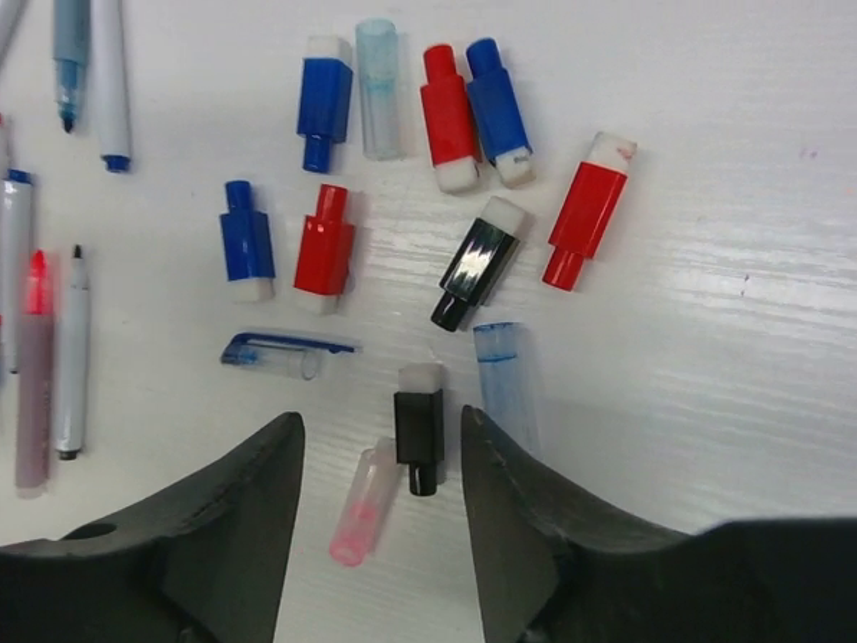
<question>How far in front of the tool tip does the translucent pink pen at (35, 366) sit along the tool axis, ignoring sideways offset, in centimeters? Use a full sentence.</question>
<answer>The approach depth from the fingertips to the translucent pink pen at (35, 366) is about 6.4cm.</answer>
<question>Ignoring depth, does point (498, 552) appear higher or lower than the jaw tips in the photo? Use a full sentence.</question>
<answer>Point (498, 552) is lower in the photo.</answer>
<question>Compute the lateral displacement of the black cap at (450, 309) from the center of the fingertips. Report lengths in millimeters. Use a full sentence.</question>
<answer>The side-to-side move that centers the gripper on the black cap at (450, 309) is 20mm to the right.</answer>
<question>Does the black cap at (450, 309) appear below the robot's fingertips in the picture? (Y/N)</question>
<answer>N.</answer>
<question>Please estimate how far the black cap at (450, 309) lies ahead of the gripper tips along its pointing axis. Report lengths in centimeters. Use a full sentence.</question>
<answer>Projected onto the approach axis, the distance from the fingertips to the black cap at (450, 309) comes to 3.4cm.</answer>
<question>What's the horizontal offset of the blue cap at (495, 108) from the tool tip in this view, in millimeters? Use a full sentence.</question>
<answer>Centering the tool tip on the blue cap at (495, 108) calls for a sideways translation of 31mm to the right.</answer>
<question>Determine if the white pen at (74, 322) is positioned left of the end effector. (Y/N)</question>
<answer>Y</answer>
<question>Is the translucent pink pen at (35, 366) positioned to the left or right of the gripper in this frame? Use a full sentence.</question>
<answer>To line up with the translucent pink pen at (35, 366), the gripper must shift left.</answer>
